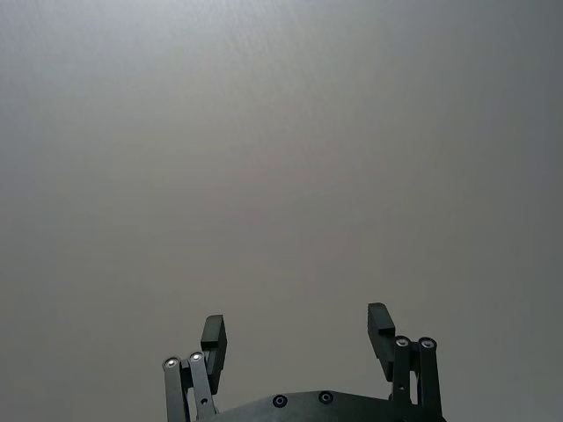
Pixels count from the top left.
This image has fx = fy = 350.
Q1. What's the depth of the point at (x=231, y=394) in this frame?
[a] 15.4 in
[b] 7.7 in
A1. a

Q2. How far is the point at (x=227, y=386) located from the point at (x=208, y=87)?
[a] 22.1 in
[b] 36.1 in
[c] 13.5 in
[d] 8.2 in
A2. c

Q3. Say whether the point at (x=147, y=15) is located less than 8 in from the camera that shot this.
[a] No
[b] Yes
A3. a

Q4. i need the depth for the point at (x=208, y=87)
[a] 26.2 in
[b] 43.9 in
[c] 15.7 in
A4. c

